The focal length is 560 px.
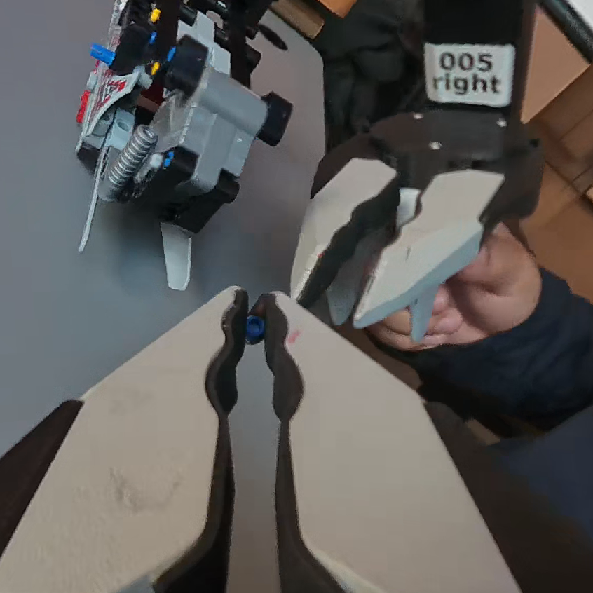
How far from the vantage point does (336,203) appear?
0.772 ft

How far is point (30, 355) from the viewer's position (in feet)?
0.57

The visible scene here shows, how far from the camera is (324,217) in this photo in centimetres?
22.6

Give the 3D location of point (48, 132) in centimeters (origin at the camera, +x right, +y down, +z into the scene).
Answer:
(-11.3, -7.2, 25.3)

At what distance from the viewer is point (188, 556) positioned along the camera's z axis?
0.07 meters

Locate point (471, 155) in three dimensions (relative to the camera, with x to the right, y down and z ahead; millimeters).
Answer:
(72, -58, 255)

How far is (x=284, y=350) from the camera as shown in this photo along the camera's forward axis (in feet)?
0.35

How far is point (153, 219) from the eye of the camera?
262 mm

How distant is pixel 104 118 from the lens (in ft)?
0.73

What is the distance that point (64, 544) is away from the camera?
0.07 meters

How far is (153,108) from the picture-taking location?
0.24m
